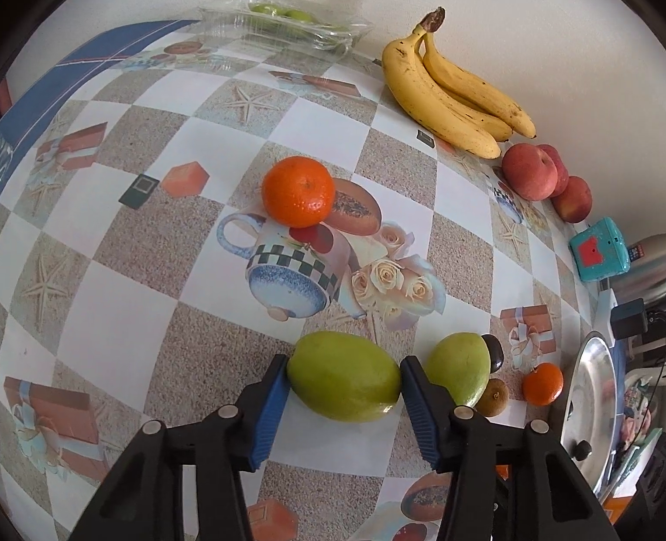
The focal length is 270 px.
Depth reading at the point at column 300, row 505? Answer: about 0.096 meters
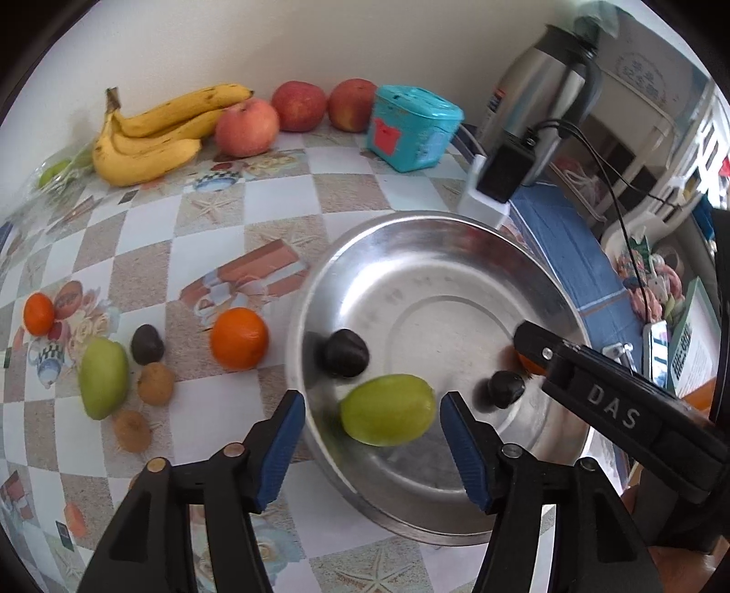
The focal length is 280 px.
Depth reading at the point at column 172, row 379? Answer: about 0.136 meters
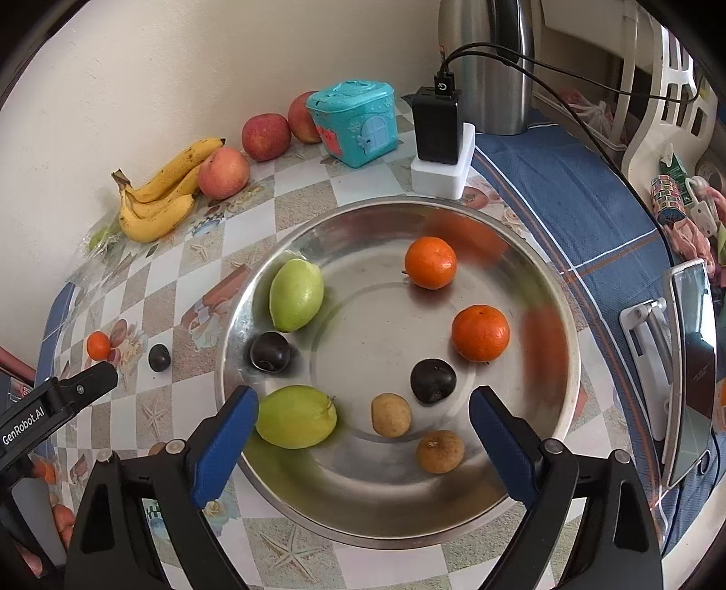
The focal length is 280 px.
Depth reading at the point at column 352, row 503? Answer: about 0.133 meters
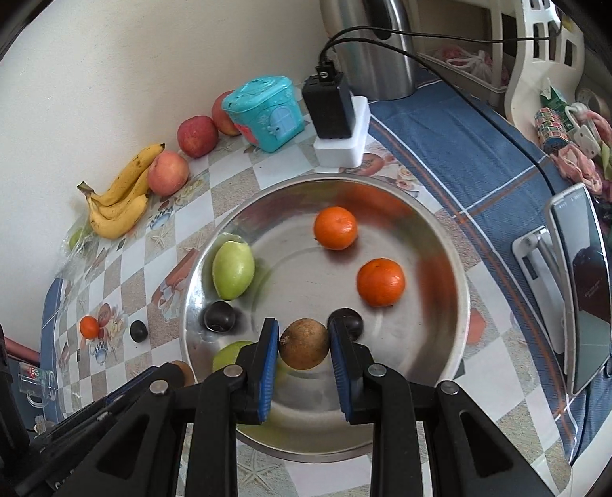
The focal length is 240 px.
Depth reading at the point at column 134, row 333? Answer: about 0.223 meters
